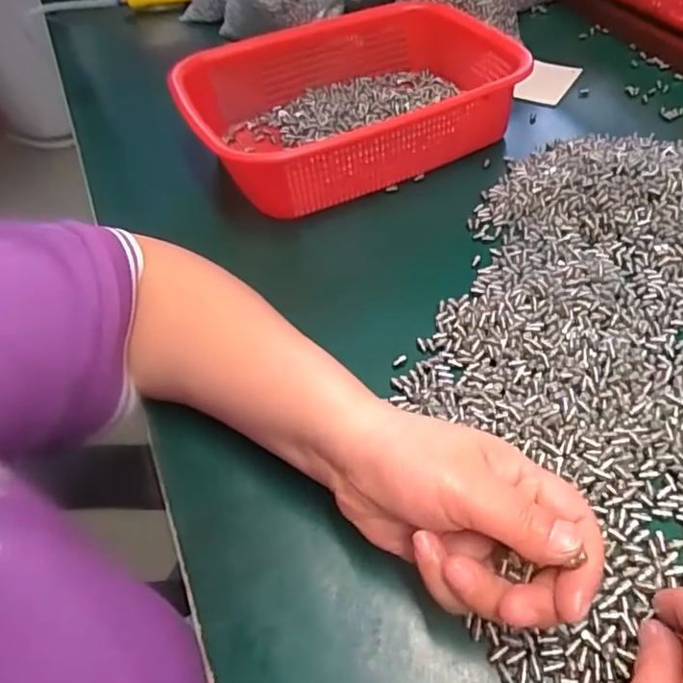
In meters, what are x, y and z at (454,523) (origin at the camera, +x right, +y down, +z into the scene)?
(0.047, 0.072, 0.226)

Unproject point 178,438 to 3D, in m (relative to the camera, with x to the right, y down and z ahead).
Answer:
(-0.090, 0.054, 0.351)

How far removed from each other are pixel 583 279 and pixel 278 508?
250mm

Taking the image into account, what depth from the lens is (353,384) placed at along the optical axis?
278mm

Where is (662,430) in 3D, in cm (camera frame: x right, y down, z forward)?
(17.9, 5.0, 29.2)

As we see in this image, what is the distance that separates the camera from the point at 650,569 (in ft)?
0.836

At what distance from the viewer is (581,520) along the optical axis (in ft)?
0.732

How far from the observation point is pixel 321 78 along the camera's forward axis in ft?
1.972

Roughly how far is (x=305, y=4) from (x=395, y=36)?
0.533 ft

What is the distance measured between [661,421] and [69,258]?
0.328 meters

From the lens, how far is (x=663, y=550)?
0.259 meters

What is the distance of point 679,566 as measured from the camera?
0.830 ft

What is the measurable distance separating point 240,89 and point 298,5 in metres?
0.183

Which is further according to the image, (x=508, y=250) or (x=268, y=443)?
(x=508, y=250)

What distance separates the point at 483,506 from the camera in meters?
0.221

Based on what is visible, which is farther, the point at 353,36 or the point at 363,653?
the point at 353,36

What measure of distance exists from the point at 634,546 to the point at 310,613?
0.159 m

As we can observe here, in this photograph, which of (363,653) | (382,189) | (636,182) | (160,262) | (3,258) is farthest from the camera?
(382,189)

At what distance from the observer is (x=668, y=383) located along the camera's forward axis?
31.3 cm

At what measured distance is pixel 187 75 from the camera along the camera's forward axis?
1.771 ft

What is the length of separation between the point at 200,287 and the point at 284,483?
0.120 m

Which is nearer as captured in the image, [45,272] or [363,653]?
[363,653]

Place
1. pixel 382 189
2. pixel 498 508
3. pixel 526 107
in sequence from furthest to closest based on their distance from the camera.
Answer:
pixel 526 107 > pixel 382 189 > pixel 498 508
